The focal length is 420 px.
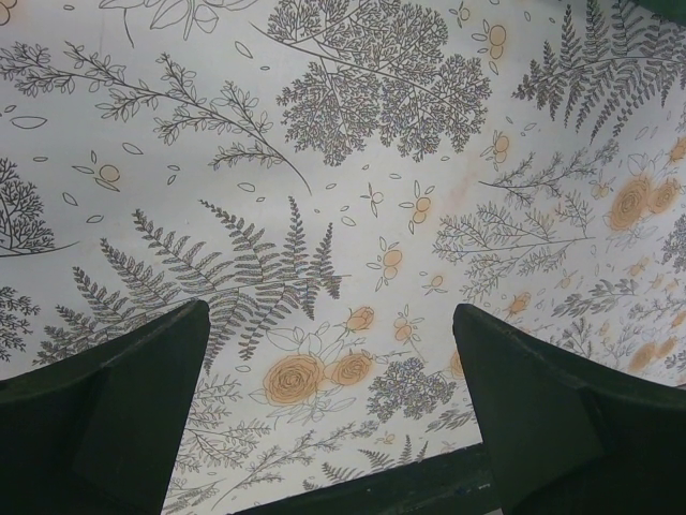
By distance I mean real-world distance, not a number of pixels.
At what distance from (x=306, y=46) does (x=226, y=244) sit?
9.9 cm

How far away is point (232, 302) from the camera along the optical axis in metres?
0.225

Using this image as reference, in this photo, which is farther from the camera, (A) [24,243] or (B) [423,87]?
(B) [423,87]

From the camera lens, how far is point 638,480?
6.2cm

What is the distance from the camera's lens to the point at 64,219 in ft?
0.579

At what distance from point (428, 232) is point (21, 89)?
0.207 metres

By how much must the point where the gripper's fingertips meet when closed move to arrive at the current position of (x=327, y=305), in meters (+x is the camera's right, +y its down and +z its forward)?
(-0.003, 0.008, 0.102)

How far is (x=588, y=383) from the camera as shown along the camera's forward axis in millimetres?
77

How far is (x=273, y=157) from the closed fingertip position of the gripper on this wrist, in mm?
89

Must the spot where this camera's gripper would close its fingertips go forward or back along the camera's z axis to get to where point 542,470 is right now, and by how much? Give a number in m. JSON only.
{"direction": "back", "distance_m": 0.062}

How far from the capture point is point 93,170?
17.3cm

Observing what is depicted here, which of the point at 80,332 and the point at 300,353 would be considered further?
the point at 300,353

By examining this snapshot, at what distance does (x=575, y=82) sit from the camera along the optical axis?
253 mm

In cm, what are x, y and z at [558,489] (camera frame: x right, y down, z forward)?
(4.4, 4.4, 8.1)

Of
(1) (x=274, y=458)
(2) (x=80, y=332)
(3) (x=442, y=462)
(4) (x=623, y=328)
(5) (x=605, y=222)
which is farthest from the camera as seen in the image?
(4) (x=623, y=328)

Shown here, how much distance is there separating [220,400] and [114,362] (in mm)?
173

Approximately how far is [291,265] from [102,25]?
13.3 centimetres

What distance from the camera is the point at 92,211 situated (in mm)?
179

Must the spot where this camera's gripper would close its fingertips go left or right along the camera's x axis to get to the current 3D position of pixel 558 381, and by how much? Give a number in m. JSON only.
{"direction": "right", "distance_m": 0.045}

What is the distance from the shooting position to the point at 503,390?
4.22 inches

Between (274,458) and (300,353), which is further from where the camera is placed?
(274,458)

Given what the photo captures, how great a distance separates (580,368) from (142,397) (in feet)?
0.323

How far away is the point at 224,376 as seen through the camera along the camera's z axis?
0.244 m

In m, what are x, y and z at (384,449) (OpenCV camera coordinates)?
(0.040, 0.151, 0.337)

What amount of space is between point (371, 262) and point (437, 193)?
56 millimetres

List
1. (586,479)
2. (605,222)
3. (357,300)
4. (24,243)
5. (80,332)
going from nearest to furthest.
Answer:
1. (586,479)
2. (24,243)
3. (80,332)
4. (357,300)
5. (605,222)

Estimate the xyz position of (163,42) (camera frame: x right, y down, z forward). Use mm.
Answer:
(-67, -86, 163)
